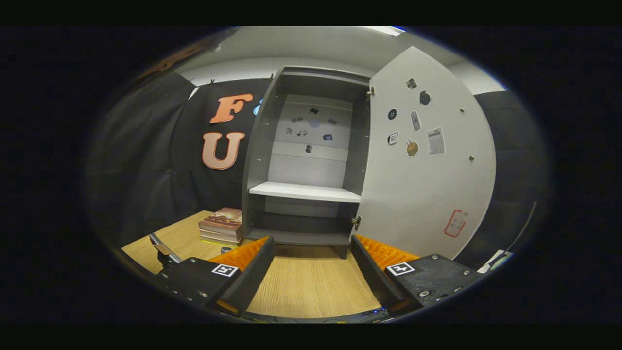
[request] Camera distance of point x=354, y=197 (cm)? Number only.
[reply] 46.7
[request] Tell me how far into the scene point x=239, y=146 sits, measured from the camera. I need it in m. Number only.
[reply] 0.797
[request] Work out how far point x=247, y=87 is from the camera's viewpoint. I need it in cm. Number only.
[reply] 75.9
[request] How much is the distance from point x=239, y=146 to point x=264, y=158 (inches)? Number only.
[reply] 14.6
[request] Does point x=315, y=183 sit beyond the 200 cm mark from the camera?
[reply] No.
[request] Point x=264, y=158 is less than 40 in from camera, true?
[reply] Yes.
